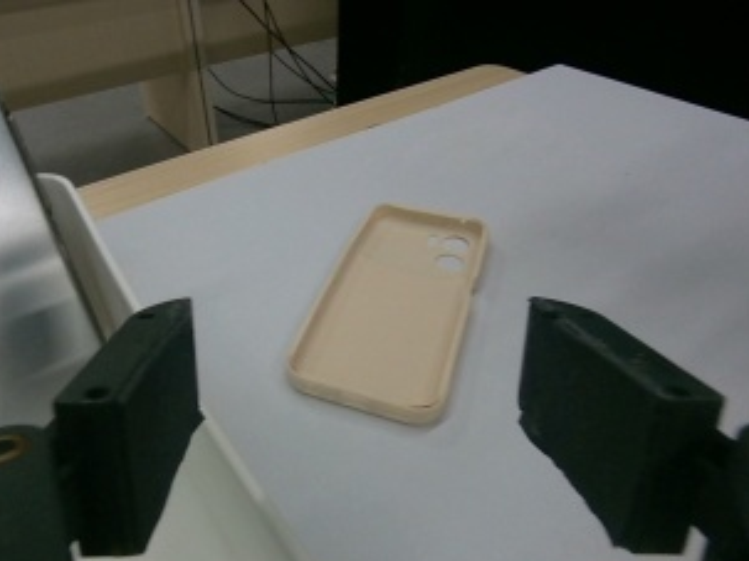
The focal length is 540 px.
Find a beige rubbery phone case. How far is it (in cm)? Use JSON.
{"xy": [372, 362], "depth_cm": 28.1}
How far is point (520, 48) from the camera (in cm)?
124.1
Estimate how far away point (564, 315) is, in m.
0.094
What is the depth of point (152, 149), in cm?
193.9
